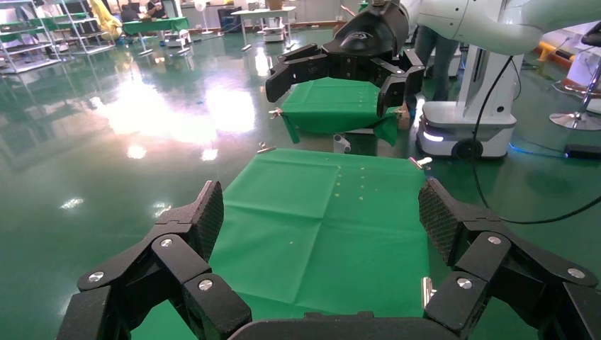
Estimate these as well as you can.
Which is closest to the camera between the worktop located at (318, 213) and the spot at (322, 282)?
the spot at (322, 282)
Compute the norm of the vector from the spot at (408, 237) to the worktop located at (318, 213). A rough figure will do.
25 centimeters
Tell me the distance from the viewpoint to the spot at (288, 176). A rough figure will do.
103 centimeters
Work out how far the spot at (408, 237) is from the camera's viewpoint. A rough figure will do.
80 centimeters
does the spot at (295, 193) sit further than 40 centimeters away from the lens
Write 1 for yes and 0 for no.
1
